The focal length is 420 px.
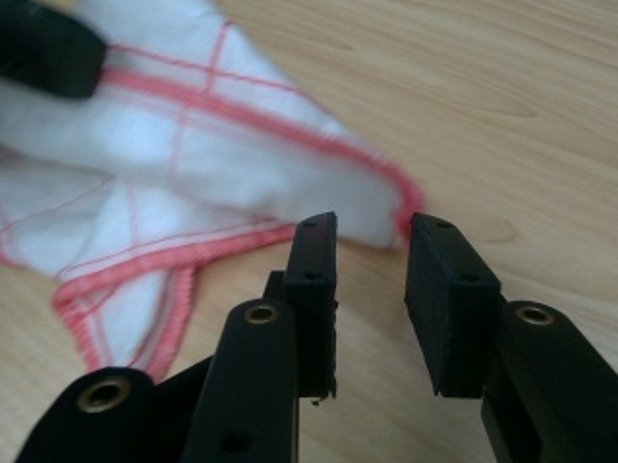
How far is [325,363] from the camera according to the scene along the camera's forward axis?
0.079 meters

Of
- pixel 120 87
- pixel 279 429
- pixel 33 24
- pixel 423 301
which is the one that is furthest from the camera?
pixel 120 87

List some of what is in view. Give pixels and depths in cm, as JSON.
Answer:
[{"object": "cloth", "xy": [213, 153], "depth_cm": 14.8}]

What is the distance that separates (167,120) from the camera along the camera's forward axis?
150 millimetres

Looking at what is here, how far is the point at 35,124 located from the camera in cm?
16.3

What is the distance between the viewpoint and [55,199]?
187 millimetres

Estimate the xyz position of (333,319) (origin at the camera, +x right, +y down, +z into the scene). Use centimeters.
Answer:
(0.5, 1.6, 7.8)

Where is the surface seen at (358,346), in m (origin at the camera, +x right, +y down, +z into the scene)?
(0.017, 0.040, 0.144)

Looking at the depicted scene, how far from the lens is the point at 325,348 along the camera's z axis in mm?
78

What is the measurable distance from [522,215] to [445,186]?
0.105 feet

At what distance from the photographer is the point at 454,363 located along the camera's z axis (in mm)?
77

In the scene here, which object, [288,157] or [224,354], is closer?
[224,354]

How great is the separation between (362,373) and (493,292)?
3.05 inches

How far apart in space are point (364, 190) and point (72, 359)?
0.396 feet

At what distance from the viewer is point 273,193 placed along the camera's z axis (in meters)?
0.146

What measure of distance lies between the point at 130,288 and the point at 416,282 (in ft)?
0.360

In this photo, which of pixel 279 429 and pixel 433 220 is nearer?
pixel 279 429

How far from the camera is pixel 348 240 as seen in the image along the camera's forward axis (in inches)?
6.41
